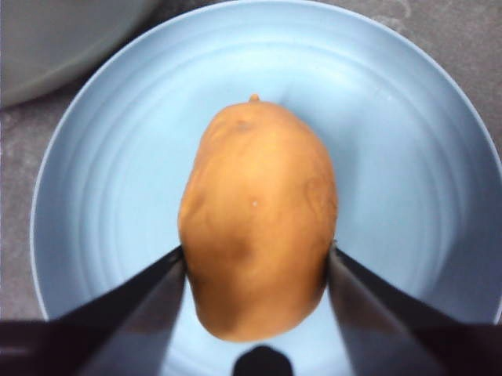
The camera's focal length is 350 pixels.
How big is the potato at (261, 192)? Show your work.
Physical span ≈ 8.3 cm
Endpoints: (236, 341), (277, 105)
Apparent span = √((277 − 236)² + (341 − 105)²) = 240 px
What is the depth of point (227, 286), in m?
0.11
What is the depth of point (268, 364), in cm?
16.1
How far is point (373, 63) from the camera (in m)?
0.17
